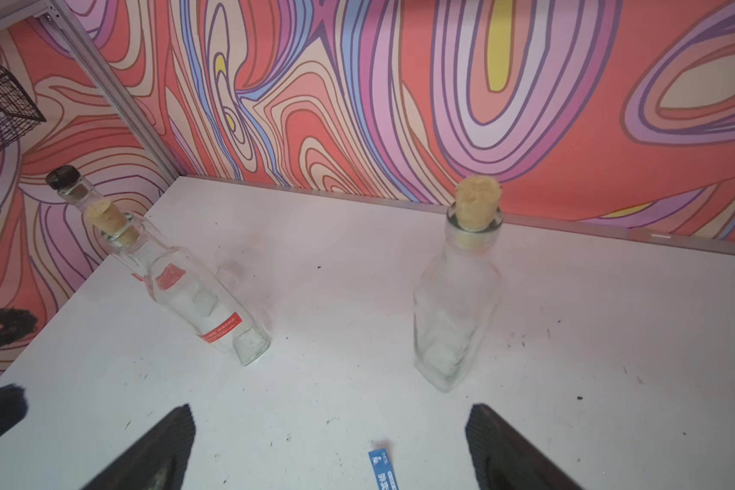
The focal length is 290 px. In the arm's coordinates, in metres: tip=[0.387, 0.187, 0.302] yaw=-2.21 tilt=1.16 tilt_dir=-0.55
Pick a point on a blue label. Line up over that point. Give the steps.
Blue label: at (385, 476)
Spot straight below the gripper: (384, 484)
Gap right in the picture ≈ 0.000 m
Gap up in the picture ≈ 0.006 m
Picture right, in the arm's axes = (cos(yaw), sin(yaw)) = (cos(-2.21), sin(-2.21)) = (-0.597, -0.803)
Picture up, in the arm's axes = (-sin(yaw), cos(yaw)) = (0.803, -0.597)
Move = gap right × picture right + gap up × picture up = 0.000 × (-0.597, -0.803) + 0.006 × (0.803, -0.597) = (0.005, -0.004) m
Goal = tip + move = (0.387, 0.187) + (0.005, -0.004) = (0.392, 0.183) m
Distance to move = √(0.005² + (-0.004)²) = 0.006 m
Lined up before moving (within 0.02 m)? 0.006 < 0.02, so yes
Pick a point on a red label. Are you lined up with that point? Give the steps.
Red label: at (233, 321)
Spot straight below the gripper: (384, 484)
Gap right in the picture ≈ -0.167 m
Gap up in the picture ≈ 0.148 m
Picture right, in the arm's axes = (cos(yaw), sin(yaw)) = (cos(-2.21), sin(-2.21)) = (-0.597, -0.803)
Picture up, in the arm's axes = (-sin(yaw), cos(yaw)) = (0.803, -0.597)
Move = gap right × picture right + gap up × picture up = -0.167 × (-0.597, -0.803) + 0.148 × (0.803, -0.597) = (0.219, 0.046) m
Goal = tip + move = (0.387, 0.187) + (0.219, 0.046) = (0.606, 0.233) m
Distance to move = √(0.219² + 0.046²) = 0.224 m
Lined up (within 0.02 m)? 0.224 ≥ 0.02, so no
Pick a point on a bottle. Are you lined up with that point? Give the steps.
Bottle: at (181, 283)
Spot straight below the gripper: (384, 484)
Gap right in the picture ≈ -0.180 m
Gap up in the picture ≈ 0.144 m
Picture right, in the arm's axes = (cos(yaw), sin(yaw)) = (cos(-2.21), sin(-2.21)) = (-0.597, -0.803)
Picture up, in the arm's axes = (-sin(yaw), cos(yaw)) = (0.803, -0.597)
Move = gap right × picture right + gap up × picture up = -0.180 × (-0.597, -0.803) + 0.144 × (0.803, -0.597) = (0.223, 0.059) m
Goal = tip + move = (0.387, 0.187) + (0.223, 0.059) = (0.610, 0.246) m
Distance to move = √(0.223² + 0.059²) = 0.231 m
Lined up (within 0.02 m)? 0.231 ≥ 0.02, so no
